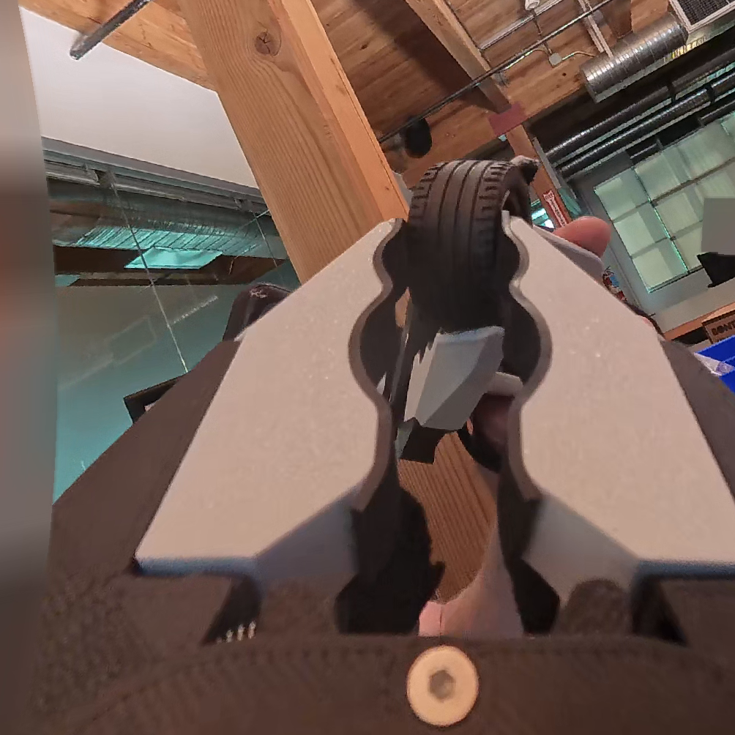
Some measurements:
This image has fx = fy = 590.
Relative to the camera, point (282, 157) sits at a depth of 96.4 cm.
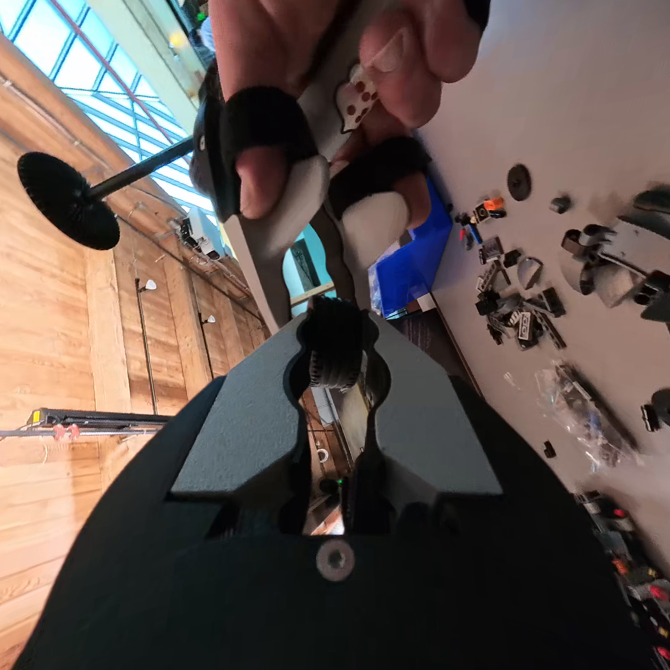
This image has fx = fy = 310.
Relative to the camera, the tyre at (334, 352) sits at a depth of 13.3 cm.
